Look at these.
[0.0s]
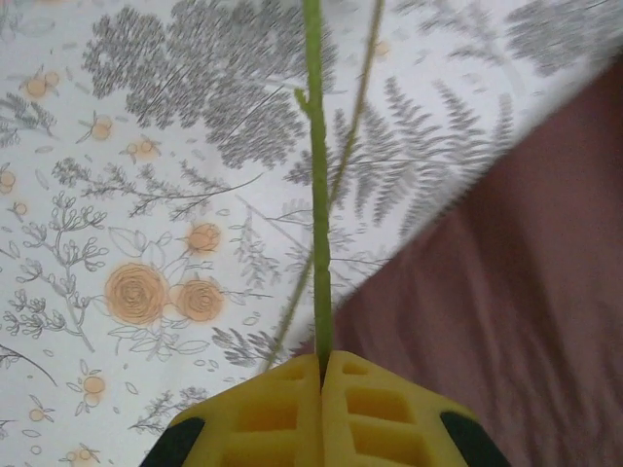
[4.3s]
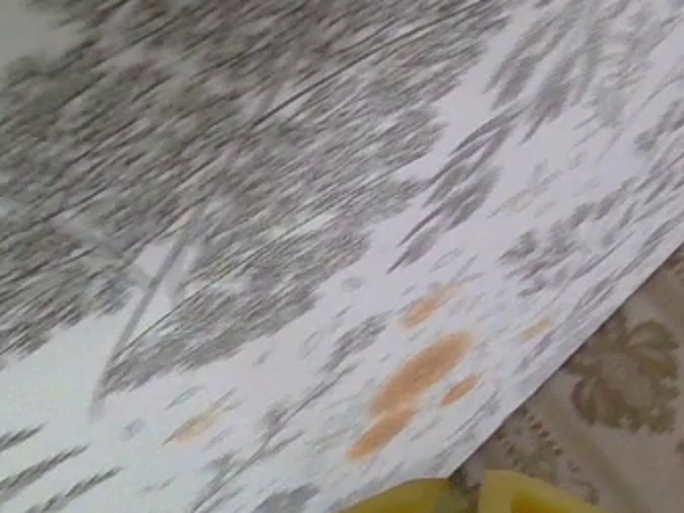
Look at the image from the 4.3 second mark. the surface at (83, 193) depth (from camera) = 11 cm.
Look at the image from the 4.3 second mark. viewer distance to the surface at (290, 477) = 27 cm.
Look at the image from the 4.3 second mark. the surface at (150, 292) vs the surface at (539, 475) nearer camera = The surface at (150, 292).
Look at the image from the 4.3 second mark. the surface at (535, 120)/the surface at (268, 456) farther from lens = The surface at (268, 456).
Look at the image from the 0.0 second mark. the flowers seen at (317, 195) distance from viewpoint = 24 cm.
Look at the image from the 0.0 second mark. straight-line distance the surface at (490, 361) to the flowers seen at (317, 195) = 15 cm.
